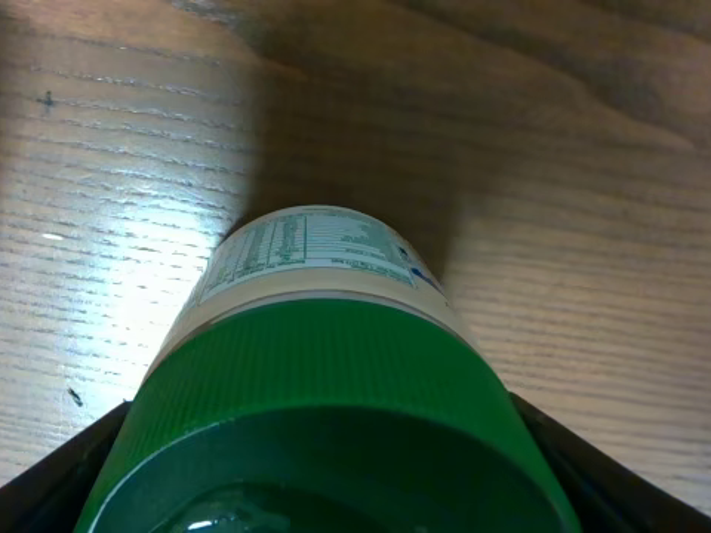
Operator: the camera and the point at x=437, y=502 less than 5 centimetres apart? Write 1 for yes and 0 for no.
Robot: 0
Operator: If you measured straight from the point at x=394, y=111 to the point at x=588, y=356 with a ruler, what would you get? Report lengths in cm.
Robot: roughly 9.4 centimetres
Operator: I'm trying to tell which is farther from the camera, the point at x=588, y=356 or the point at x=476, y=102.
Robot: the point at x=588, y=356
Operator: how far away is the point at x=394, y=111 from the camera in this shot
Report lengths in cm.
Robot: roughly 12.1 centimetres
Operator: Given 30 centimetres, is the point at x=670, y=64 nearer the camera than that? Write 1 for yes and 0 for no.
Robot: 1
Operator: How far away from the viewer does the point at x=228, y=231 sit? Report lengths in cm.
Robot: roughly 12.7 centimetres
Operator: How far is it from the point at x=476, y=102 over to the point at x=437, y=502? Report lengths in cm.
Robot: roughly 9.4 centimetres
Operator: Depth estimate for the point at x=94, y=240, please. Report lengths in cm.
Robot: roughly 12.4 centimetres
